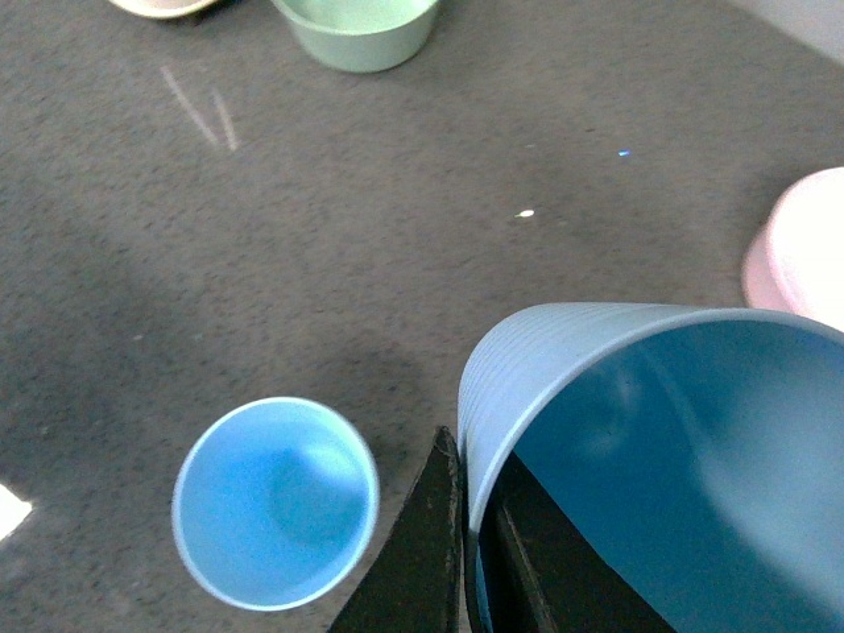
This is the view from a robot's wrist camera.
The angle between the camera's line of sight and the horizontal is 69°.
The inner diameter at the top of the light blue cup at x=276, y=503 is 7.1 cm.
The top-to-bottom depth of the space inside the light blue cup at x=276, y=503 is 7.6 cm.
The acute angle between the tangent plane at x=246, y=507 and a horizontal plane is 77°.
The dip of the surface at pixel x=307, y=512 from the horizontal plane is 4°.
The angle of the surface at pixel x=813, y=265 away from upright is 83°.
